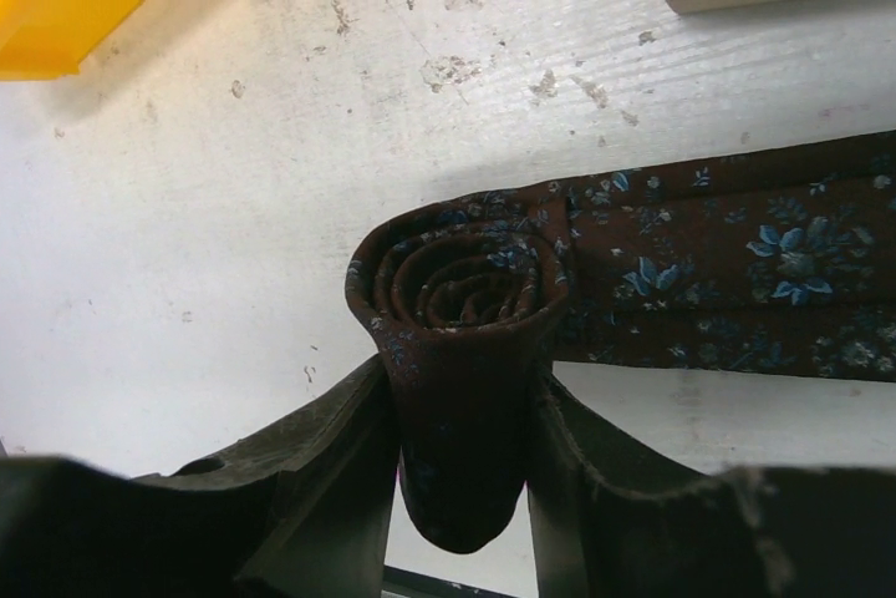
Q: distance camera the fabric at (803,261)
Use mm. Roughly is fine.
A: 148
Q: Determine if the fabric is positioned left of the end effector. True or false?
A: False
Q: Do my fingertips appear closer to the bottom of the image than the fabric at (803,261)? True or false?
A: True
